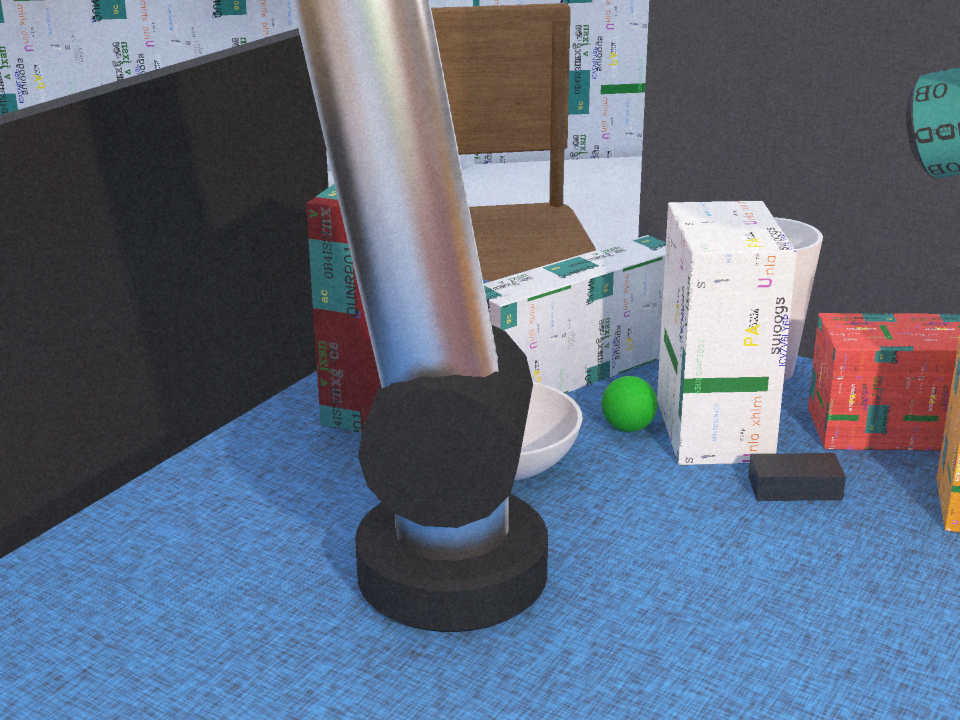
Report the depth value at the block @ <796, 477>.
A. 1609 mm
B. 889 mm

B

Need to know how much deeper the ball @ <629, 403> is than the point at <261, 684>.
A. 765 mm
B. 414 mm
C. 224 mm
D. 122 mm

C

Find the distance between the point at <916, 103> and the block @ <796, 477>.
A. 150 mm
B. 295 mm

B

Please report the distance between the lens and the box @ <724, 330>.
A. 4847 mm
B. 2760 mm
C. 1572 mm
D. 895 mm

D

